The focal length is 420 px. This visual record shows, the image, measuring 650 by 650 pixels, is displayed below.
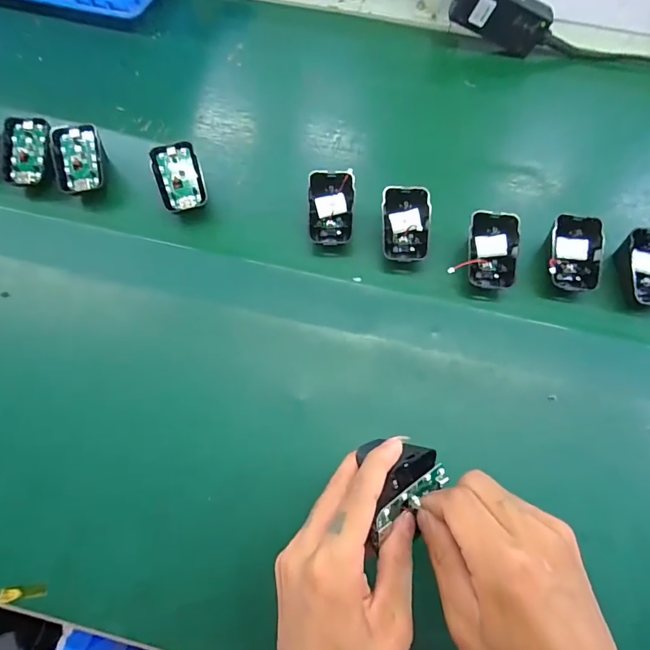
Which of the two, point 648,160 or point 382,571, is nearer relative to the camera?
point 382,571

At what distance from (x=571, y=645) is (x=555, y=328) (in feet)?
0.772

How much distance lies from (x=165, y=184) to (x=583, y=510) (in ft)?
1.526

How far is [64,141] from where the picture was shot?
17.08 inches

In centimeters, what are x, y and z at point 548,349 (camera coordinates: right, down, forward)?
(19.3, 2.0, 35.2)

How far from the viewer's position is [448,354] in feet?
1.176

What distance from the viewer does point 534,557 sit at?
198 millimetres

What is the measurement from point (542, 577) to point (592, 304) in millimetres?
275

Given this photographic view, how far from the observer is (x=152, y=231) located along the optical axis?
438 mm

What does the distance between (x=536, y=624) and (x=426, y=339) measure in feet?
0.700

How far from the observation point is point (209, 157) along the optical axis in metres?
0.459

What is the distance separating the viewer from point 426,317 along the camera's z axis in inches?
14.43

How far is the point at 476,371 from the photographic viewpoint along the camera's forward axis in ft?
1.160

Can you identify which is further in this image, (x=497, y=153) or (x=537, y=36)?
(x=497, y=153)

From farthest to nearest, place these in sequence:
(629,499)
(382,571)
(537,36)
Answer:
(537,36) → (629,499) → (382,571)

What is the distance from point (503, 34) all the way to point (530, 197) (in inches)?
11.42

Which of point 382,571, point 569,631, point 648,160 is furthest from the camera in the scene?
point 648,160

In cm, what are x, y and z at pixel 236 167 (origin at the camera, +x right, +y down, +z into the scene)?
(-9.4, -17.0, 45.2)

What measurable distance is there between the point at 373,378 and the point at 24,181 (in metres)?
0.401

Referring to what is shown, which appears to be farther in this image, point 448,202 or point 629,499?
point 448,202

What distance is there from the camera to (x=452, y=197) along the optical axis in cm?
74.6

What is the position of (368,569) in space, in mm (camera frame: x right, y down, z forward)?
(25, 137, 241)

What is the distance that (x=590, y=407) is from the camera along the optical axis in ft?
1.115
